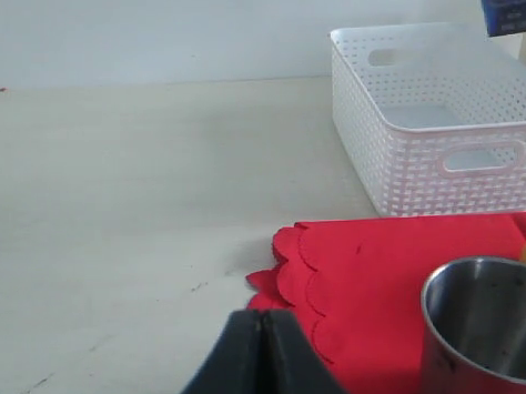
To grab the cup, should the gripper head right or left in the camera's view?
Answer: Right.
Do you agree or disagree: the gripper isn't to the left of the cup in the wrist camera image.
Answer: Disagree.
